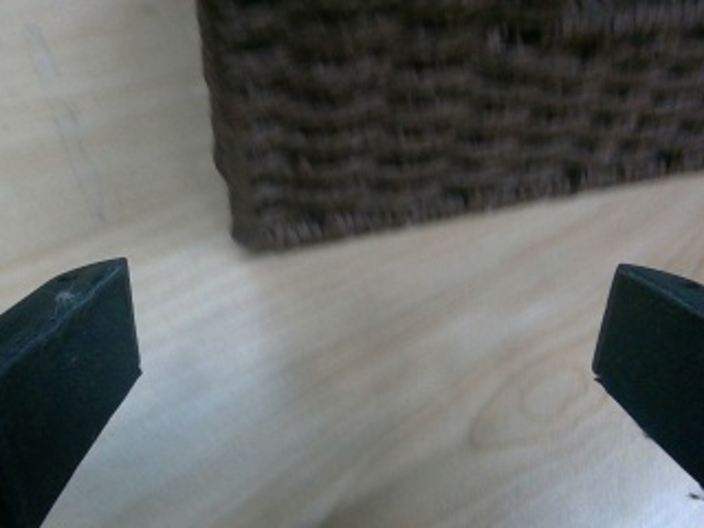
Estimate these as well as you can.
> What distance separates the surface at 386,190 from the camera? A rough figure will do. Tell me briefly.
The camera sees the surface at 386,190 at a depth of 6 in.
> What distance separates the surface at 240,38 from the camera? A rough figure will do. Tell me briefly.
The camera sees the surface at 240,38 at a depth of 4 in.
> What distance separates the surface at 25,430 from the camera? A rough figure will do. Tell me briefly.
The camera sees the surface at 25,430 at a depth of 2 in.
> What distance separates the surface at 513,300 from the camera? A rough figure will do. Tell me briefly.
The camera sees the surface at 513,300 at a depth of 7 in.
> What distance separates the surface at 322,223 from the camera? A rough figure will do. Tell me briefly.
The camera sees the surface at 322,223 at a depth of 7 in.
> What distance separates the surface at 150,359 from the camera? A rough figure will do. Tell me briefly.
The camera sees the surface at 150,359 at a depth of 6 in.
